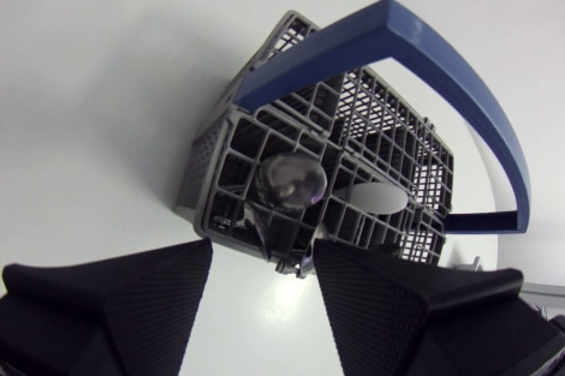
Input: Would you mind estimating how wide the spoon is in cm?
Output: 3.3
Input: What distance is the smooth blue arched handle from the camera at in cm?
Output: 6.2
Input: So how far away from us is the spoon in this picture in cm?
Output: 12.2
